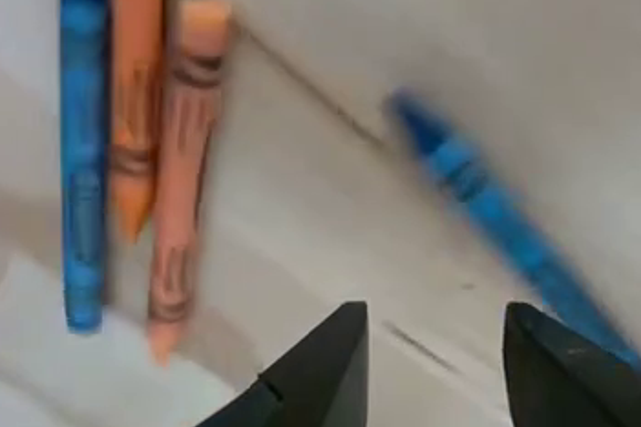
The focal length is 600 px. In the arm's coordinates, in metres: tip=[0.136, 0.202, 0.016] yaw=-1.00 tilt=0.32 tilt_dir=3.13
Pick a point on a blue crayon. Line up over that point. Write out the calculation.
Blue crayon: at (515, 238)
Going straight down, the gripper lands at: (460, 267)
Offset right in the picture ≈ 0.010 m
Offset up in the picture ≈ 0.009 m
Picture right, in the arm's axes = (cos(yaw), sin(yaw)) = (cos(-1.00), sin(-1.00)) = (0.540, -0.841)
Picture up, in the arm's axes = (-sin(yaw), cos(yaw)) = (0.841, 0.540)
Move = offset right × picture right + offset up × picture up = 0.010 × (0.540, -0.841) + 0.009 × (0.841, 0.540) = (0.013, -0.004) m
Goal = tip + move = (0.136, 0.202) + (0.013, -0.004) = (0.149, 0.198) m
Distance to move = √(0.013² + (-0.004)²) = 0.014 m
Lined up to begin with (within 0.02 m)? 0.014 < 0.02, so yes
